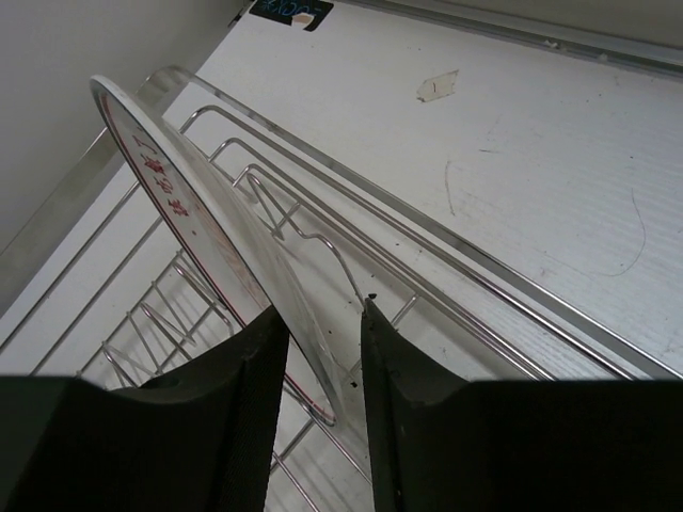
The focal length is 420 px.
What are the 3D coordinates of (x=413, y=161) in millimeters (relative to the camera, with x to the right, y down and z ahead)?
(49, -68, 282)

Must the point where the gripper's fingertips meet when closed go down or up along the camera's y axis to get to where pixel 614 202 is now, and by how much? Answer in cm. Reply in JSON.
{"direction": "up", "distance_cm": 4.9}

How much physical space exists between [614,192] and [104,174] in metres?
0.471

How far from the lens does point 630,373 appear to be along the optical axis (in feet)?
0.627

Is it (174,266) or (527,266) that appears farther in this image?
(174,266)

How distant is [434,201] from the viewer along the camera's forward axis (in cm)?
26.5

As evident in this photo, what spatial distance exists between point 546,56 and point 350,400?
0.825ft

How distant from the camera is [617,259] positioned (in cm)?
21.0

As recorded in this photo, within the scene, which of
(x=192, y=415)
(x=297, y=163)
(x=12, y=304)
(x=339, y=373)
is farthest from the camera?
(x=12, y=304)

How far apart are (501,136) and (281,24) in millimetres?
263

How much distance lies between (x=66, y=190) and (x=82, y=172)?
0.091 feet

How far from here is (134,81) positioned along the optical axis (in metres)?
0.468

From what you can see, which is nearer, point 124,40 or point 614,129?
point 614,129

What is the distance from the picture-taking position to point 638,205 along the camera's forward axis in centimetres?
21.5

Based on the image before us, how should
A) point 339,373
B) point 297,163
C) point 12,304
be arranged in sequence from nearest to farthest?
point 339,373 → point 297,163 → point 12,304

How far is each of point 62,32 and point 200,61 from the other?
0.424 ft

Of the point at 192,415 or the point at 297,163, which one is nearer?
the point at 192,415

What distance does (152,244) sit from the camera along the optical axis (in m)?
0.366

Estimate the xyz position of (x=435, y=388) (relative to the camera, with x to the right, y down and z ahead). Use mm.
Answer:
(17, 22, 74)

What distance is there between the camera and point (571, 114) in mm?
248

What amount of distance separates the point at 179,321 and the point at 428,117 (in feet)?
0.774

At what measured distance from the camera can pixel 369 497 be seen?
21.9 cm

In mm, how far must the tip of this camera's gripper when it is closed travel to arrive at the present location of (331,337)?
116

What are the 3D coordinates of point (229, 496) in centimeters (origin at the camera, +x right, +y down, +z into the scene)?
(-2.0, 4.3, 7.6)

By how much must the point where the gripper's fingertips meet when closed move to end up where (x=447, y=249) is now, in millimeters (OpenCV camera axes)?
(70, -25, 101)

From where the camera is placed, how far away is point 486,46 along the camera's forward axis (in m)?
0.292

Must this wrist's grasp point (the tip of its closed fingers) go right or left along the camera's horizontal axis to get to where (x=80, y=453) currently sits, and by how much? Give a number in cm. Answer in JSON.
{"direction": "left", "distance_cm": 1.7}
